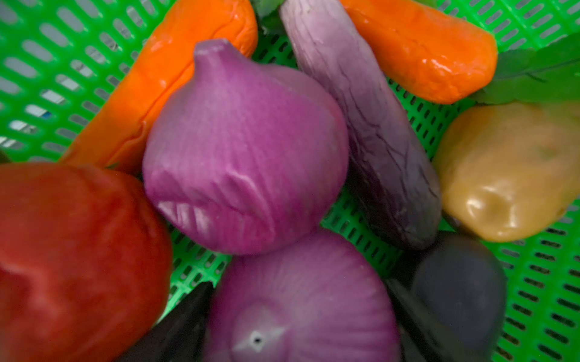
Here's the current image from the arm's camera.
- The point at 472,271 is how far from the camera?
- 0.090 meters.
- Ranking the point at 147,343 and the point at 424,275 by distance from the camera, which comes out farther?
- The point at 424,275.
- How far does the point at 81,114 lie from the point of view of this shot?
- 0.086 meters.
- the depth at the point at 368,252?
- 0.127 meters.
